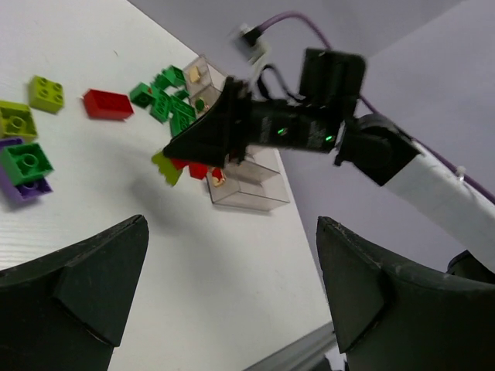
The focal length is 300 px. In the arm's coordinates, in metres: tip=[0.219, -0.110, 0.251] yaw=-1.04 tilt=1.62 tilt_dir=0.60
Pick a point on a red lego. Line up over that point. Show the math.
Red lego: pixel (104, 104)
Where the gripper would land: (2, 326)
Offset right in the image ~ -0.031 m (measured in the arm's xy plane; from this camera angle, the point appears right of the landing spot)
Offset up in the image ~ 0.278 m
Image right, in the arm's axes = (cos(yaw), sin(yaw)) = (cos(-1.04), sin(-1.04)) = (0.506, -0.862)
Image up, in the arm's axes = (-sin(yaw), cos(yaw)) = (0.862, 0.506)
Move = offset right * image right + offset up * image up = -0.031 * (0.506, -0.862) + 0.278 * (0.862, 0.506) = (0.224, 0.167) m
New position = tip + move = (0.219, -0.110) + (0.224, 0.167) = (0.443, 0.057) m
Length of the move = sqrt(0.224**2 + 0.167**2) = 0.279 m
Lined up before moving (within 0.02 m)? 0.279 >= 0.02, so no
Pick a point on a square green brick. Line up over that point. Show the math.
Square green brick: pixel (25, 162)
Where the gripper would land: (2, 326)
Offset right in the image ~ -0.063 m (measured in the arm's xy plane; from this camera angle, the point appears right of the landing spot)
Offset up in the image ~ 0.125 m
Image right, in the arm's axes = (cos(yaw), sin(yaw)) = (cos(-1.04), sin(-1.04)) = (0.506, -0.862)
Image up, in the arm's axes = (-sin(yaw), cos(yaw)) = (0.862, 0.506)
Move = offset right * image right + offset up * image up = -0.063 * (0.506, -0.862) + 0.125 * (0.862, 0.506) = (0.076, 0.118) m
New position = tip + move = (0.219, -0.110) + (0.076, 0.118) = (0.295, 0.008) m
Length of the move = sqrt(0.076**2 + 0.118**2) = 0.140 m
Lined up before moving (within 0.02 m)? 0.140 >= 0.02, so no
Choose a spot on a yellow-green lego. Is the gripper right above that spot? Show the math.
Yellow-green lego: pixel (45, 92)
Where the gripper would land: (2, 326)
Offset right in the image ~ -0.090 m (measured in the arm's xy plane; from this camera angle, the point appears right of the landing spot)
Offset up in the image ~ 0.229 m
Image right, in the arm's axes = (cos(yaw), sin(yaw)) = (cos(-1.04), sin(-1.04)) = (0.506, -0.862)
Image up, in the arm's axes = (-sin(yaw), cos(yaw)) = (0.862, 0.506)
Move = offset right * image right + offset up * image up = -0.090 * (0.506, -0.862) + 0.229 * (0.862, 0.506) = (0.152, 0.193) m
New position = tip + move = (0.219, -0.110) + (0.152, 0.193) = (0.371, 0.083) m
Length of the move = sqrt(0.152**2 + 0.193**2) = 0.246 m
Lined up (within 0.02 m)? 0.246 >= 0.02, so no
